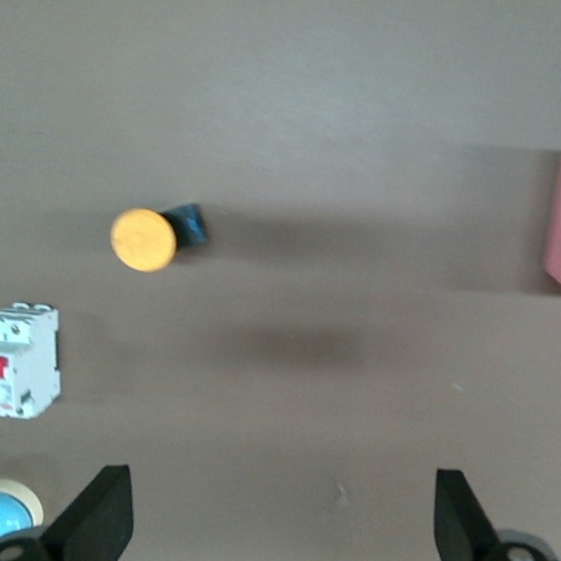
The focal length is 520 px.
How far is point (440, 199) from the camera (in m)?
0.39
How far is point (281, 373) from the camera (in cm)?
42.4
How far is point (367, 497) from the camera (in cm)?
45.4
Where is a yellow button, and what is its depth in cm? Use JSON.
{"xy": [142, 233], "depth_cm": 31.8}
